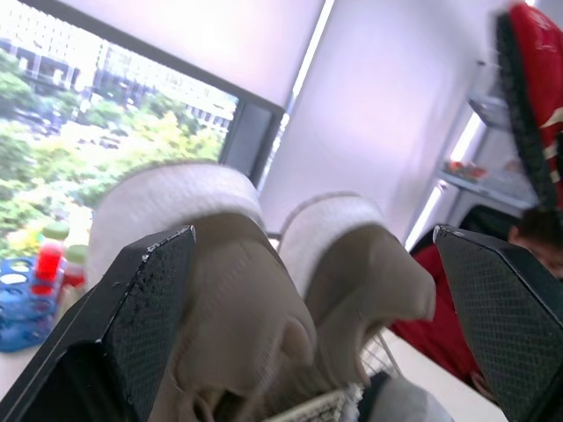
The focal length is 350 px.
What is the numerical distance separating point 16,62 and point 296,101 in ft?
2.54

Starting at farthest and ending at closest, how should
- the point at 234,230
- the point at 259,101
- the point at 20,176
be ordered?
the point at 259,101 → the point at 20,176 → the point at 234,230

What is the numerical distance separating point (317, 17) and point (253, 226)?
1.18 metres

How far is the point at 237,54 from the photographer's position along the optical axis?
99.6 centimetres

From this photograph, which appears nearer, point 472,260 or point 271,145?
point 472,260

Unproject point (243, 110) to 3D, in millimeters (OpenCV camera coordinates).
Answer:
(-134, -319, 1092)

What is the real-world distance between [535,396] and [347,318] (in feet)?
0.52

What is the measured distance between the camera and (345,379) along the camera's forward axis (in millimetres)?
234

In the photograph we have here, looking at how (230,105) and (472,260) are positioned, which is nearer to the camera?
(472,260)

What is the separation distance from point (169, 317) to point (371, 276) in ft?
0.51

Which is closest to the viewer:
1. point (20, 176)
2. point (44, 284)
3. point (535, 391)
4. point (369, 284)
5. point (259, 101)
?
point (535, 391)

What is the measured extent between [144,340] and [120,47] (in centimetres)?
92.0

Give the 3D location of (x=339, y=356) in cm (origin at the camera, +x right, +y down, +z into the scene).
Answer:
(3.5, 9.4, 22.5)

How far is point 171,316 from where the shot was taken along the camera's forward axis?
84 millimetres

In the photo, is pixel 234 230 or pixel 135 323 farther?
pixel 234 230

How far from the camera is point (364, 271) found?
0.21 meters

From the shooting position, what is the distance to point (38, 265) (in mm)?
409

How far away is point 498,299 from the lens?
0.237 feet

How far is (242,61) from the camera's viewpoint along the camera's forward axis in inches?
39.94

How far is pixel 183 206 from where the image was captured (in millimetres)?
135

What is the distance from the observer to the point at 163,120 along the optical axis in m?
0.94

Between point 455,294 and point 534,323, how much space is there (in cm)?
2.9

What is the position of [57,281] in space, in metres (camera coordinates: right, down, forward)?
(-0.269, 0.083, 0.404)
